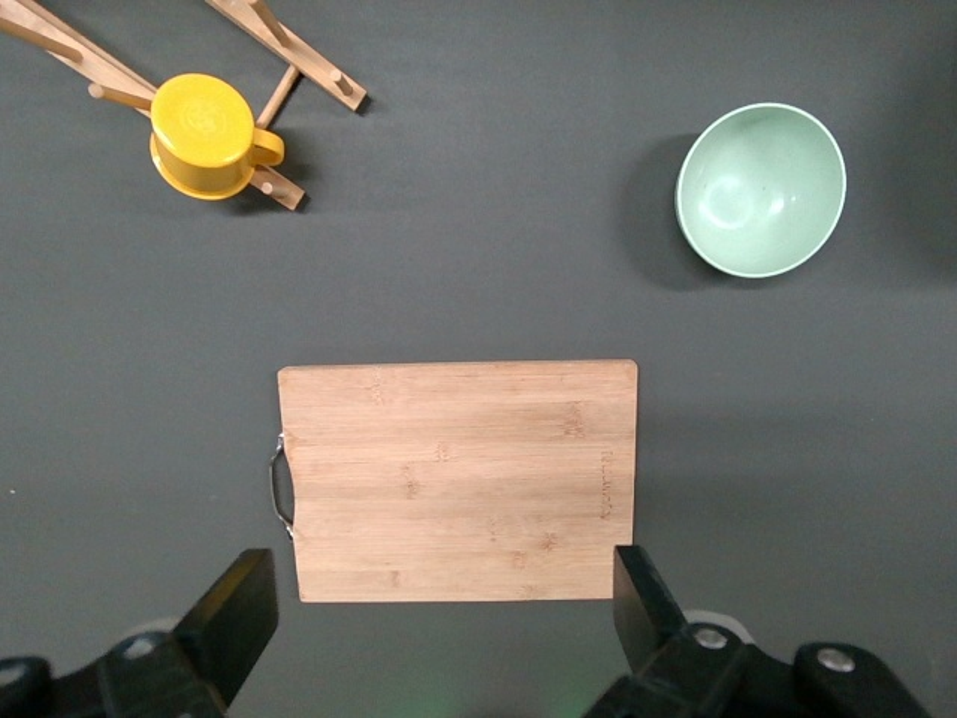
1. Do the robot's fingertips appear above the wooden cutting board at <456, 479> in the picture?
no
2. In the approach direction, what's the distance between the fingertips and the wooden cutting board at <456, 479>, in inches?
15.0 in
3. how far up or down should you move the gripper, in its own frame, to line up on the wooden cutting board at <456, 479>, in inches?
3.1 in down
